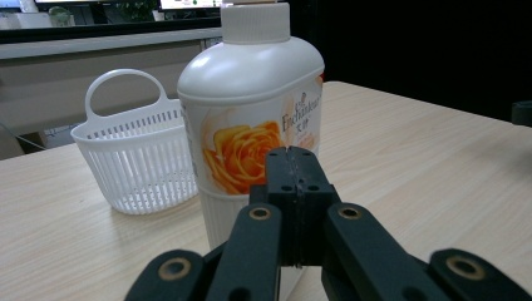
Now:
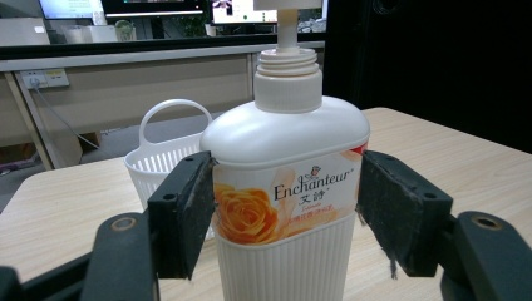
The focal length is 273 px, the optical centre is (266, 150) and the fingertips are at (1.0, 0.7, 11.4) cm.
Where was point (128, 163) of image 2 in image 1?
[76, 136]
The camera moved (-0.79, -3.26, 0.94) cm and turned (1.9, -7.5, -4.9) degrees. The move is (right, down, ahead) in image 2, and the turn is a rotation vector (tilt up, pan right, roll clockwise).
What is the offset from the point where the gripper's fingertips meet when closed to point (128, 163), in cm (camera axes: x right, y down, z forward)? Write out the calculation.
In image 1: (76, 136)
Lens distortion: small
Without the rotation = (76, 136) rotated by (-1.9, 7.5, 4.9) degrees = (126, 132)
Shift in y = 132 − 163 = -31 px
Pixels from centre = 132 − 150 = -18 px
Depth = (focal length × move down − pixels from centre × move ahead) ÷ shift = (273 × (-3.26) − (-18) × 0.94) ÷ (-31) = (-889.98 − (-16.92)) ÷ (-31) = -873.06 ÷ (-31) = 28.2 cm
Right of the camera = (x − centre x) × depth ÷ focal length = (128 − 266) × 28.2 ÷ 273 = -14.3 cm
Down from the camera = (y − centre y) × depth ÷ focal length = (163 − 150) × 28.2 ÷ 273 = 1.3 cm
Offset = (right, down, depth) − fingertips = (-14.3, 1.3, 28.2) − (1.0, 0.7, 11.4) = (-15.3, 0.6, 16.8) cm
Between the fingers? no
